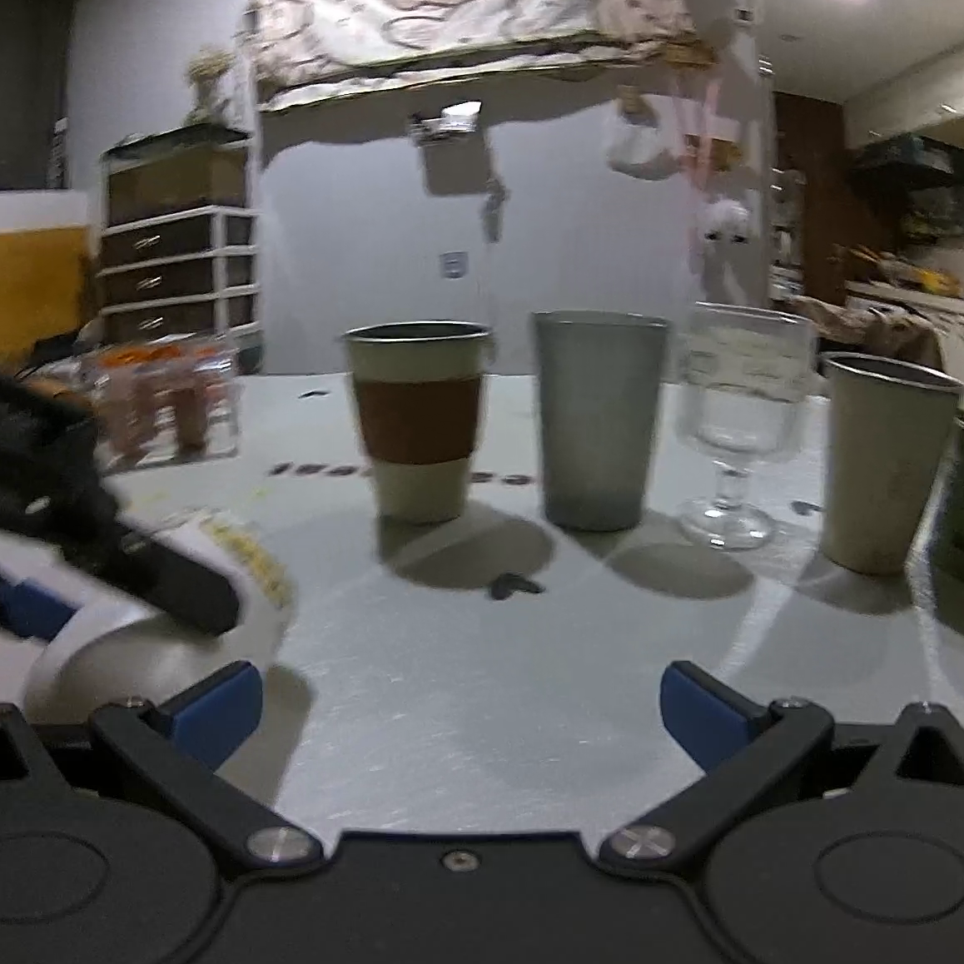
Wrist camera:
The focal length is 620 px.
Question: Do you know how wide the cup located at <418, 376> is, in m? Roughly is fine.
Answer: It measures about 0.06 metres.

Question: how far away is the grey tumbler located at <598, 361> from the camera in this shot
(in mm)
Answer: I'd say 290 millimetres.

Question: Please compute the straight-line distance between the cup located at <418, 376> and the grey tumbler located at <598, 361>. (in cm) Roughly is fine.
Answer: ~9 centimetres

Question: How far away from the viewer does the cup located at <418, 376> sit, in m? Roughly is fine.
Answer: 0.30 metres or so.

